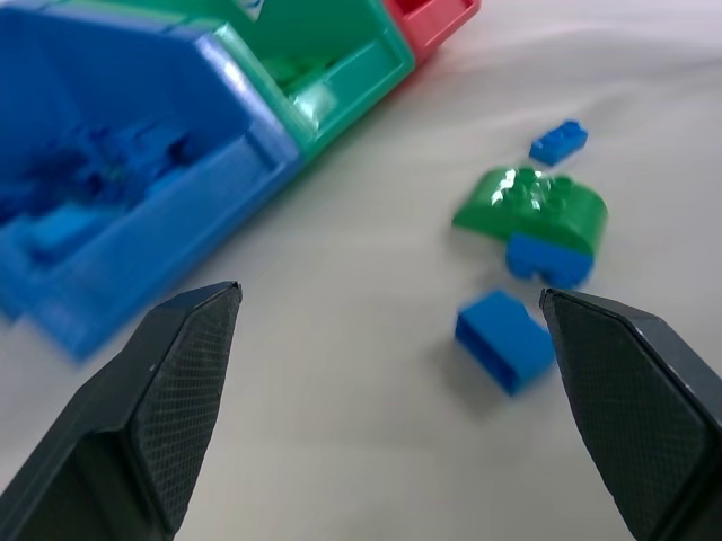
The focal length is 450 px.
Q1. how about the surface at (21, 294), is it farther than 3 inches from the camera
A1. yes

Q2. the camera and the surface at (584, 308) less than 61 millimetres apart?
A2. no

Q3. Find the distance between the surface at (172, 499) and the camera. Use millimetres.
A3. 66 millimetres.

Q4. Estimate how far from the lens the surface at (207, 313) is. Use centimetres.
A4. I'd estimate 8.1 centimetres.

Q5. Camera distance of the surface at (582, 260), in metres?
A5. Estimated at 0.174 metres.

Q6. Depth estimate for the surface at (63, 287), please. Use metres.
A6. 0.135 metres, roughly.

